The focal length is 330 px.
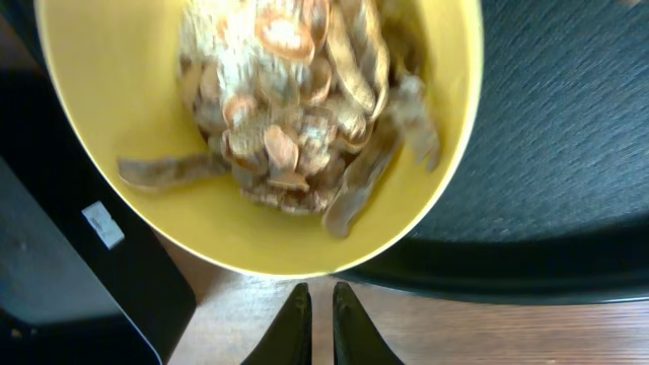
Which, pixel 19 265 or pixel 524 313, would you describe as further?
pixel 19 265

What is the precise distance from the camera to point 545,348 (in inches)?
6.14

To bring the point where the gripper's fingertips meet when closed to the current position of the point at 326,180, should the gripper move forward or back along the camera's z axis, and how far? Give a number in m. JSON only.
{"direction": "forward", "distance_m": 0.021}

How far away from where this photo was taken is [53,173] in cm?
15.1

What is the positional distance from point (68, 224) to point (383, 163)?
0.145 metres

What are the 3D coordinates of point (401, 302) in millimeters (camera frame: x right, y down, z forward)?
(39, 62, 170)

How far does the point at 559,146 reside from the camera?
0.114 meters

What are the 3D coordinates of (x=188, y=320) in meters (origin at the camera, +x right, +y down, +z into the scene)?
(-0.083, 0.083, 0.199)

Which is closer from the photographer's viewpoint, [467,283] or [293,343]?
[293,343]

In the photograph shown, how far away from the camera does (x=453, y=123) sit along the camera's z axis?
0.272ft

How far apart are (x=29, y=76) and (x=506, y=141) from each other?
22.4cm

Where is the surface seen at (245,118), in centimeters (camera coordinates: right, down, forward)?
(-2.7, -2.2, 11.0)

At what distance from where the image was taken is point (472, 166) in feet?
0.414

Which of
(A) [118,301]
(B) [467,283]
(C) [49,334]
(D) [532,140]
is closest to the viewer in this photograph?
(D) [532,140]

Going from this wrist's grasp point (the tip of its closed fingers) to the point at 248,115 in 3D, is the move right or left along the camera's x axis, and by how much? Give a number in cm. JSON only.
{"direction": "left", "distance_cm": 2.4}

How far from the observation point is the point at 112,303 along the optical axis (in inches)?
9.59

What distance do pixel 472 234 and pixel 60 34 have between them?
15.4cm

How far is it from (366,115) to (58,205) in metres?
0.145

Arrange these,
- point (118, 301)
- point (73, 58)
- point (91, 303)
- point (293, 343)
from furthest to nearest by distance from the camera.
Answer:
point (91, 303) > point (118, 301) > point (73, 58) > point (293, 343)

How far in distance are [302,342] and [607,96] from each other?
118 mm

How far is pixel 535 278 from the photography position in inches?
5.10

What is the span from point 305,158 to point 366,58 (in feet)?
0.124

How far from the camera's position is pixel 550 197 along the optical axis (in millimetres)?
123

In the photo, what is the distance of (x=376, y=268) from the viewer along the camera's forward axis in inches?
5.79

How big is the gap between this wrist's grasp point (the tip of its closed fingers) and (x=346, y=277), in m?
0.056

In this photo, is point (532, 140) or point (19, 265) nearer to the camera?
point (532, 140)

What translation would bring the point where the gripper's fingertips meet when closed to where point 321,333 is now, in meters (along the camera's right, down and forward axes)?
(-0.001, 0.056, 0.103)
